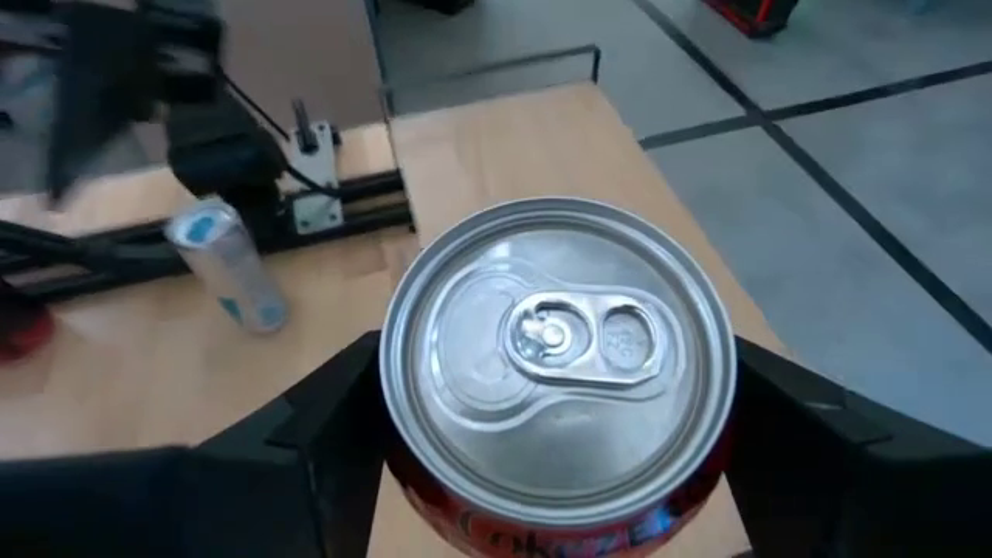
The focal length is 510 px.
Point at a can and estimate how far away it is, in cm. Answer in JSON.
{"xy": [560, 361], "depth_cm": 7.9}
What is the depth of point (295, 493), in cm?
6.3
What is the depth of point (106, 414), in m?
0.451
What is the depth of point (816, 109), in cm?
217.7
